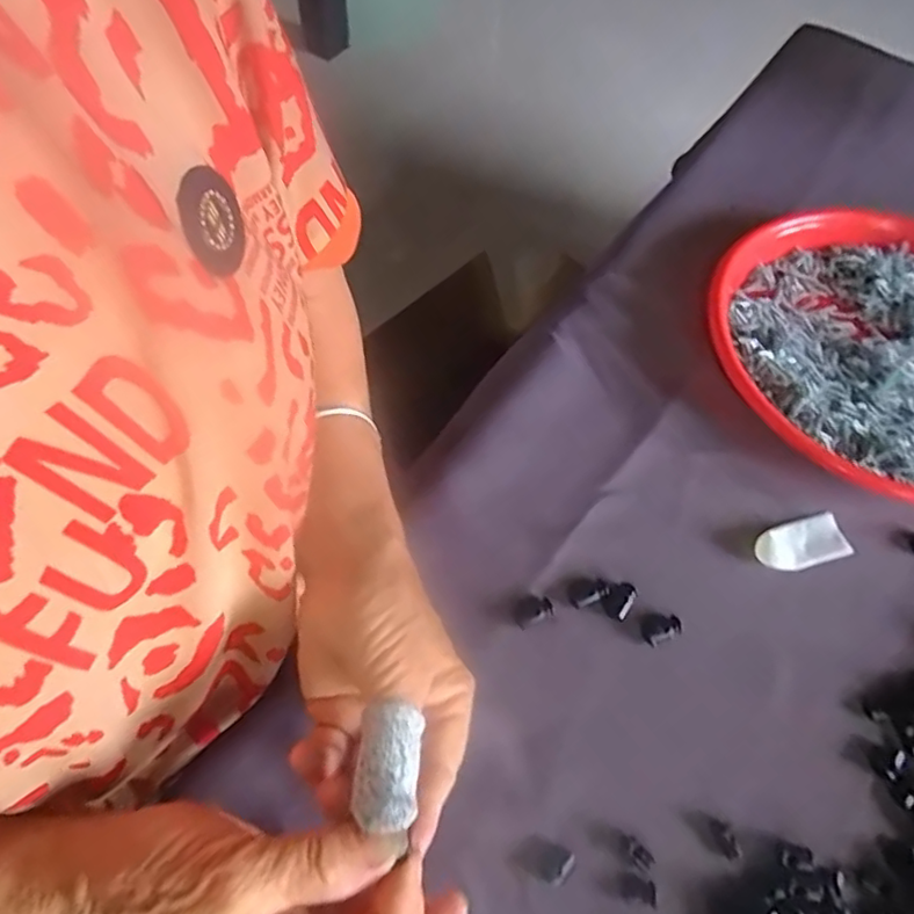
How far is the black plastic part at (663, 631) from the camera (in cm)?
35.7
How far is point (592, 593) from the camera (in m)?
0.364
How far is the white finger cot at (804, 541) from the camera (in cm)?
38.6
